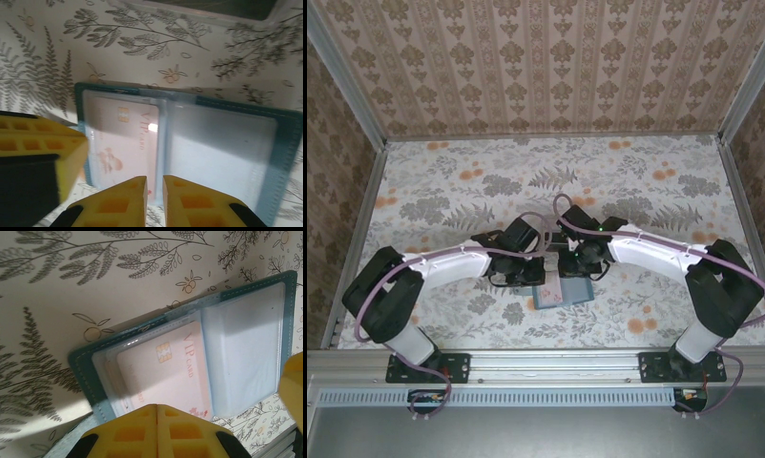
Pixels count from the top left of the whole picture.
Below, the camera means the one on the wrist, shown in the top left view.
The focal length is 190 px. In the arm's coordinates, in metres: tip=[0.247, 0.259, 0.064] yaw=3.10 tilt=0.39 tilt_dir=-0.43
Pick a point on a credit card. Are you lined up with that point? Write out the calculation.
Credit card: at (125, 142)
Spot straight below the gripper: (177, 143)
Offset right in the image: about -0.040 m
Offset up in the image: about -0.002 m
Image right, in the arm's axes = (cos(yaw), sin(yaw)) = (cos(3.10), sin(3.10)) = (-0.999, 0.042)
Image up, in the arm's axes = (-sin(yaw), cos(yaw)) = (-0.042, -0.999)
Move = offset right * image right + offset up * image up = -0.040 * (-0.999, 0.042) + (-0.002) * (-0.042, -0.999) = (0.040, 0.000) m
Goal = tip + move = (0.247, 0.259) + (0.040, 0.000) = (0.287, 0.259) m
Distance to move = sqrt(0.040^2 + 0.000^2) = 0.040 m
Lined up (within 0.02 m)? 0.040 >= 0.02, so no
